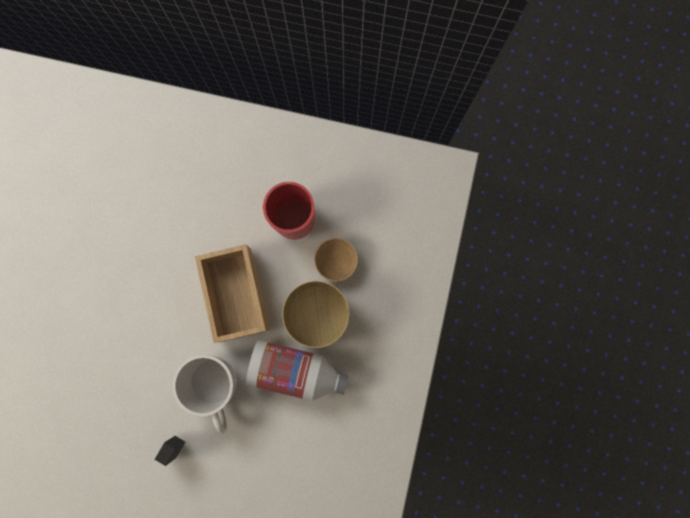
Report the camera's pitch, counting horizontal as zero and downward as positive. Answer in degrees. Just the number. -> 84
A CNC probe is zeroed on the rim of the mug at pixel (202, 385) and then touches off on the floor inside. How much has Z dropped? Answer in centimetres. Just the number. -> 8
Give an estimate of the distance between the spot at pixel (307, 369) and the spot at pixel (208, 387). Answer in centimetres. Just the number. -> 17
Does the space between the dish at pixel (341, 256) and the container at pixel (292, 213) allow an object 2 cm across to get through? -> Yes
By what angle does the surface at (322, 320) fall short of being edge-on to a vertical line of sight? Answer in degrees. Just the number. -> 90
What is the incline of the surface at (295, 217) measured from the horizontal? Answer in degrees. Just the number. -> 0
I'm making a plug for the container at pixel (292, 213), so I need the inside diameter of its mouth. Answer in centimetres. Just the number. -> 7
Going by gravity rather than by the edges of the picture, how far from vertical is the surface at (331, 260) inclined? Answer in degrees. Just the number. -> 90
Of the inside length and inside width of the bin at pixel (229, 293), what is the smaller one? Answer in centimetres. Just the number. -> 6
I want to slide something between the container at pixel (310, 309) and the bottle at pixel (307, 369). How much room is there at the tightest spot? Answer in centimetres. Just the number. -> 1
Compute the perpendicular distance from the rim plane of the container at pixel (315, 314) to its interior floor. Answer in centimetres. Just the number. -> 8
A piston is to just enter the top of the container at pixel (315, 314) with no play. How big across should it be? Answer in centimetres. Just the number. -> 9
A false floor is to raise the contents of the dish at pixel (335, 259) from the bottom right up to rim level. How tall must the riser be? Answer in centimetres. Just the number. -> 3
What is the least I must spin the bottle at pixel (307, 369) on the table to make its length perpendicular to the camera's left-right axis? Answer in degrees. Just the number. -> 75
